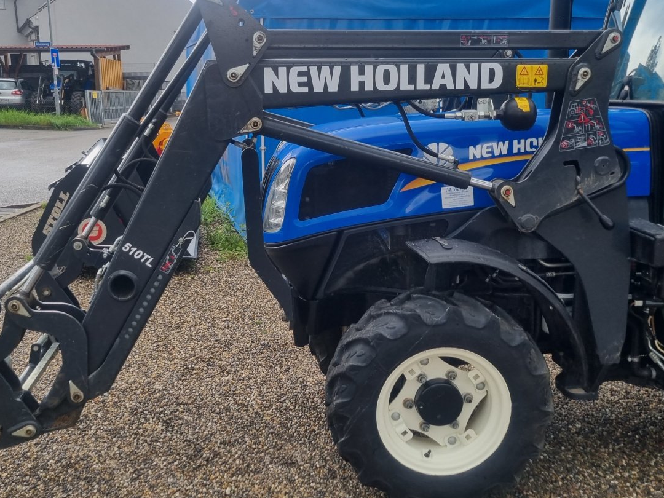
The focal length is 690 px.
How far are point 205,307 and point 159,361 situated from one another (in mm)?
1072

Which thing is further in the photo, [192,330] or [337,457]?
[192,330]

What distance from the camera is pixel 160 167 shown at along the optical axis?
2477 mm

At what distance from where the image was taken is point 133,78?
3196 centimetres

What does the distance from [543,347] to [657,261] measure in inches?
24.6

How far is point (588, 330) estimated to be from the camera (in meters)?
2.75

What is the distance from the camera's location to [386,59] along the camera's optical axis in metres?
2.55

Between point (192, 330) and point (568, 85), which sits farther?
point (192, 330)

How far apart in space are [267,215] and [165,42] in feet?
113

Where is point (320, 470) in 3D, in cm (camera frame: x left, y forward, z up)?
(5, 293, -92)

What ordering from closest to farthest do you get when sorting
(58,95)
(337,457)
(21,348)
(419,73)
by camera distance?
(419,73)
(337,457)
(21,348)
(58,95)

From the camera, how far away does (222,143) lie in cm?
248

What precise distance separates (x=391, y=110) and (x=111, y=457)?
4.33m

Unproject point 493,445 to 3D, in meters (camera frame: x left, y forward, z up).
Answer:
(-0.61, 2.64, -0.74)

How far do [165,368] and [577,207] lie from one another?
2.53 meters

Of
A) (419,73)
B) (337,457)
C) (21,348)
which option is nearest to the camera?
(419,73)

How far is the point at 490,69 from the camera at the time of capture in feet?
8.37

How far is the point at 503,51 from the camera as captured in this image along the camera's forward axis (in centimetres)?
262

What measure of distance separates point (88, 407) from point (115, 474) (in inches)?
28.8

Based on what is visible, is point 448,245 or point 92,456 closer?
point 448,245

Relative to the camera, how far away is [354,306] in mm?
3110

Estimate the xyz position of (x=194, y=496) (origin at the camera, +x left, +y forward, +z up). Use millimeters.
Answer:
(542, 2776, -975)

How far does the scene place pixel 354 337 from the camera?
2.56 m
